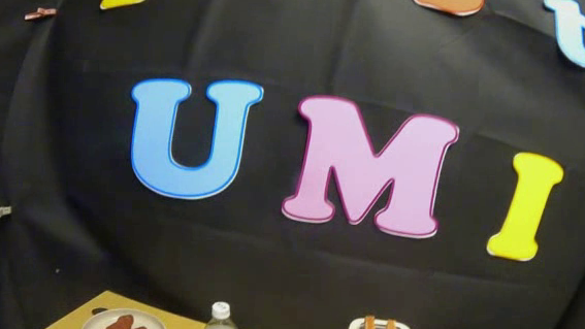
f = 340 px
How far from the camera would you say pixel (262, 258) is? Tell me briefly.
Answer:
718 mm or so.
i need the depth for pixel (500, 138)
Tell me briefly.
Answer:
I'd say 669 mm.
distance from camera to pixel (348, 146)? Tell me briefly.
Answer:
Roughly 698 mm.
From where this photo was taken, how far away is pixel (88, 89)? Tell me briefly.
Answer:
Maybe 765 mm.
Say how far pixel (436, 262) is from pixel (570, 284). Tell me briefly.
Answer:
Roughly 458 mm.
how far away is pixel (222, 290) from the camera in this shot
Tell me briefly.
Answer:
It's 733 mm away.
How far does pixel (570, 284) lie from the point of view of this shot? Tell me briefly.
Answer:
Pixel (570, 284) sits about 649 mm away.
